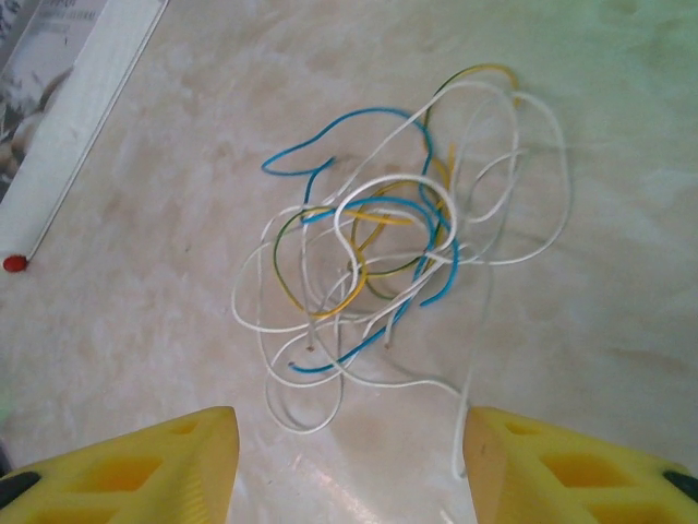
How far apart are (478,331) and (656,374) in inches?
2.29

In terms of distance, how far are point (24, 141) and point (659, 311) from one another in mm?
448

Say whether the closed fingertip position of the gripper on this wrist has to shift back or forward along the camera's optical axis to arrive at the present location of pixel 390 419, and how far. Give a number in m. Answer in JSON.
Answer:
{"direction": "forward", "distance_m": 0.081}

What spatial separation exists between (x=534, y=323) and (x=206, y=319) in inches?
6.84

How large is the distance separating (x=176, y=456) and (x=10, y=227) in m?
0.391

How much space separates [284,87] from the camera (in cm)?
26.9

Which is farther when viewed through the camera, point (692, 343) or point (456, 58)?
point (456, 58)

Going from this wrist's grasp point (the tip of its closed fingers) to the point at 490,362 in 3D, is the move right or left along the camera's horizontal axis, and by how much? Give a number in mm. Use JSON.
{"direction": "right", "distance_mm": 53}

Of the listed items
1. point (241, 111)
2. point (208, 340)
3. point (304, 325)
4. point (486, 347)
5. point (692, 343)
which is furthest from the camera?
point (241, 111)

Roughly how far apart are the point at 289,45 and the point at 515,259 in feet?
0.682

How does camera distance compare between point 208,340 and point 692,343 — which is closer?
point 692,343

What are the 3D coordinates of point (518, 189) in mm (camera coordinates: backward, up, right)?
(-176, 32, 70)

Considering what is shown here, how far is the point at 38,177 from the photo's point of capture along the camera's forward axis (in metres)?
0.359

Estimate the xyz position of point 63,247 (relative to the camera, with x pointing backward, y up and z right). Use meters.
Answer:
(-0.354, 0.016, -0.238)

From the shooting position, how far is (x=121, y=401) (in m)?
0.262

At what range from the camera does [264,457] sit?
199mm

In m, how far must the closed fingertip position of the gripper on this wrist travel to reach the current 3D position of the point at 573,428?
0.092

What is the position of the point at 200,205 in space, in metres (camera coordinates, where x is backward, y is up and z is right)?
(-0.278, 0.039, -0.097)

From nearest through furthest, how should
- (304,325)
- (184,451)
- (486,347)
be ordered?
(184,451) → (486,347) → (304,325)

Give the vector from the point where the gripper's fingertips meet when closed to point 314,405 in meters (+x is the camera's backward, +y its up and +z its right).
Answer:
(-0.101, -0.028, -0.016)

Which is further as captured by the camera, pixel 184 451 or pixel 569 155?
pixel 569 155

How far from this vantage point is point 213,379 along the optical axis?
229 mm

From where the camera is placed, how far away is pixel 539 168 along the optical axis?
174 millimetres

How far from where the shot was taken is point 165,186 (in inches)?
11.99

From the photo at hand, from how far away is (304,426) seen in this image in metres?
0.194

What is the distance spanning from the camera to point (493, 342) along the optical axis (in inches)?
6.44

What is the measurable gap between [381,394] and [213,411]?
10.5cm
